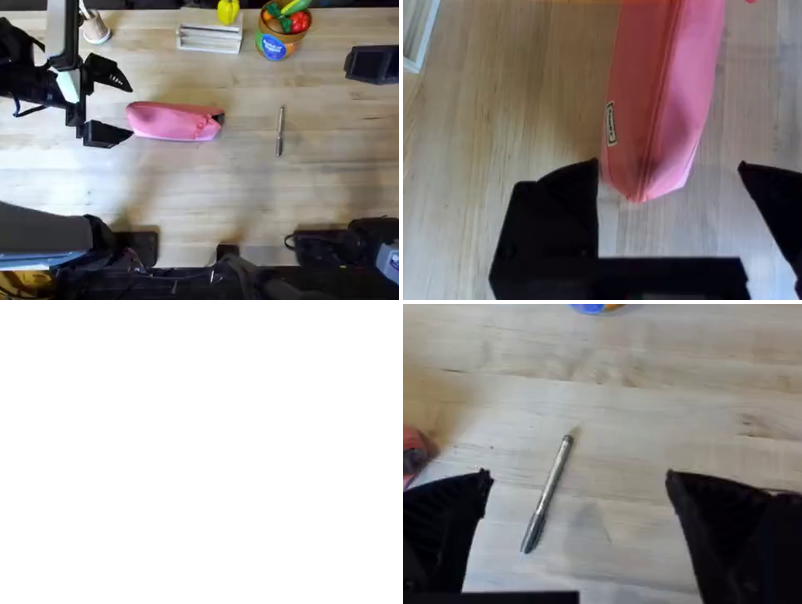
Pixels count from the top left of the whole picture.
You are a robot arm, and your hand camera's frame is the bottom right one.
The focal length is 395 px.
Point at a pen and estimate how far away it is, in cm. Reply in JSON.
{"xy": [547, 492], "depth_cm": 45.1}
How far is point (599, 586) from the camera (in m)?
0.430
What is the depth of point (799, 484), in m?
0.434
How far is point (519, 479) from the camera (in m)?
0.465
